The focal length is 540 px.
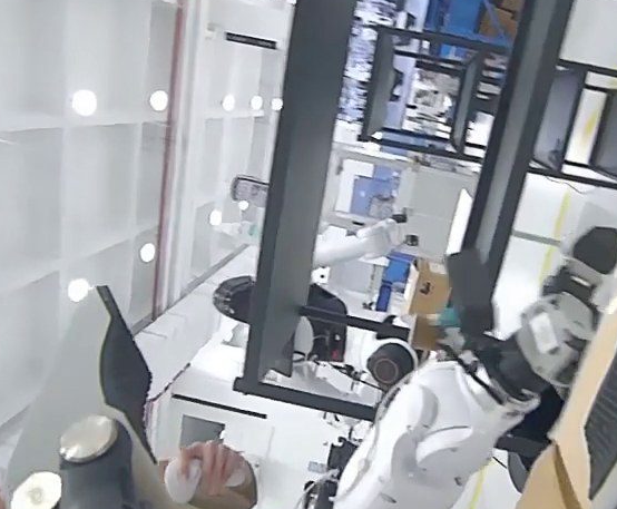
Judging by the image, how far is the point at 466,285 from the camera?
0.408 meters

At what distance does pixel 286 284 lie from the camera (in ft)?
3.105

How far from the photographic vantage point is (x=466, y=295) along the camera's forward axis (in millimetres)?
403

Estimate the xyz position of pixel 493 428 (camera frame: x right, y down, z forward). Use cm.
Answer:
(16.0, 16.2, 47.3)

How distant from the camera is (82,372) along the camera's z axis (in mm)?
103

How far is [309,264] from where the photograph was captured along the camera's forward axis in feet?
3.540

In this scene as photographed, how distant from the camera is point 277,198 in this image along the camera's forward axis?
79.7 cm

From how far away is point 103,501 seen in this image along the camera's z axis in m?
0.079

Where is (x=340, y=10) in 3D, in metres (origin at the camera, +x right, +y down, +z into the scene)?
(0.039, -0.375, 0.845)

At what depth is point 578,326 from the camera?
41.5 cm

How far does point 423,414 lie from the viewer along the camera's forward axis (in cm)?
49.8

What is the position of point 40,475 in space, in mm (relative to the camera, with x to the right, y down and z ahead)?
(-40, 34, 89)
